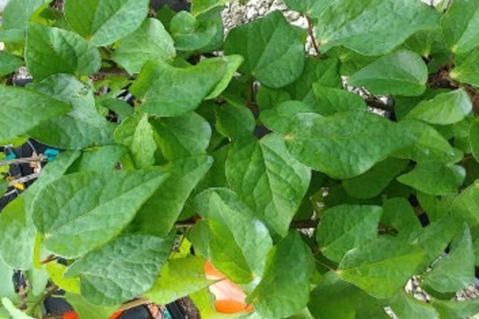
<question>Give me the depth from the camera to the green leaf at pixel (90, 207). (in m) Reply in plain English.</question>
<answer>The distance between the lens and the green leaf at pixel (90, 207) is 0.600 metres.</answer>
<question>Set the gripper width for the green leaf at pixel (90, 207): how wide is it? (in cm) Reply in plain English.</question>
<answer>In reality, the green leaf at pixel (90, 207) is 4.1 centimetres wide.</answer>
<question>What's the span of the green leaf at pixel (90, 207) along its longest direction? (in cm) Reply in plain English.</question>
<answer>Tip to tip, the green leaf at pixel (90, 207) measures about 7.8 centimetres.</answer>
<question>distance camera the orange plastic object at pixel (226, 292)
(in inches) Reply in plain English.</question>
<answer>Relative to the camera, the orange plastic object at pixel (226, 292) sits at a depth of 29.3 inches.</answer>
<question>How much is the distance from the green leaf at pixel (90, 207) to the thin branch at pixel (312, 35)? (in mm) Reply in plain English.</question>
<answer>In the real scene, the green leaf at pixel (90, 207) and the thin branch at pixel (312, 35) are separated by 195 millimetres, point to point.</answer>
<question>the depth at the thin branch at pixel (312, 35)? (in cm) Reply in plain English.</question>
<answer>Relative to the camera, the thin branch at pixel (312, 35) sits at a depth of 69.8 centimetres.</answer>
